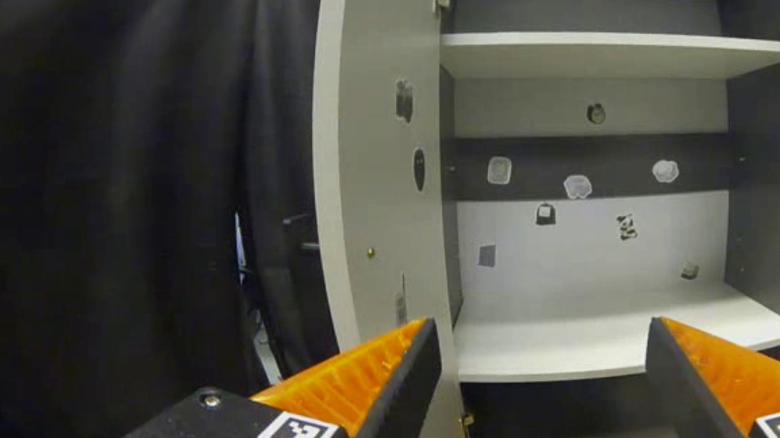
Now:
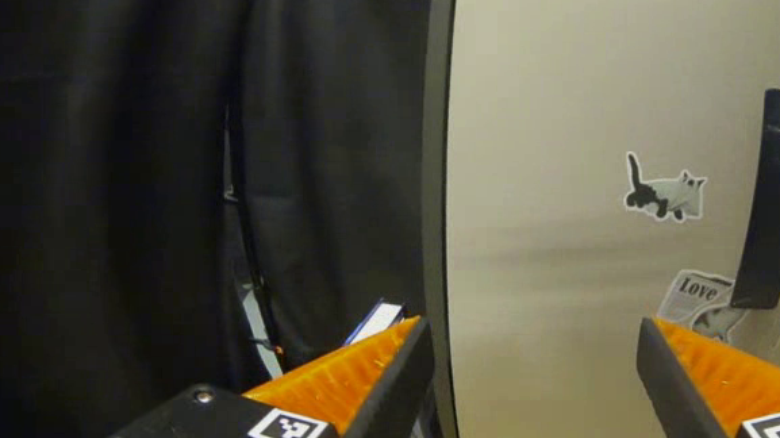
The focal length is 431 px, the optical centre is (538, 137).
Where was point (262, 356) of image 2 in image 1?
hidden
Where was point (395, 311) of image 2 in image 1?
hidden
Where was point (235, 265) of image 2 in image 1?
[252, 325]
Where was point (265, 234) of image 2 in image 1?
[276, 298]
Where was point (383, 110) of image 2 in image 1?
hidden
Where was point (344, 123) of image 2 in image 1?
hidden
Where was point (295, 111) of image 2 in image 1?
[293, 195]
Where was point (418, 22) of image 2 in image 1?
hidden
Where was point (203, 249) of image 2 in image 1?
[226, 312]
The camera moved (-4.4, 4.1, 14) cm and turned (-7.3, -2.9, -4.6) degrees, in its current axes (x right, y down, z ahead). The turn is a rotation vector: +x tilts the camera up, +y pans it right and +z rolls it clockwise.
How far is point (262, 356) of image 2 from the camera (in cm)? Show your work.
Same point in image 1: hidden, so can't triangulate
Depth by eye: about 61.2 cm
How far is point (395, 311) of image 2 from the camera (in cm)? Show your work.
Same point in image 1: hidden, so can't triangulate
Depth by eye: about 50.8 cm
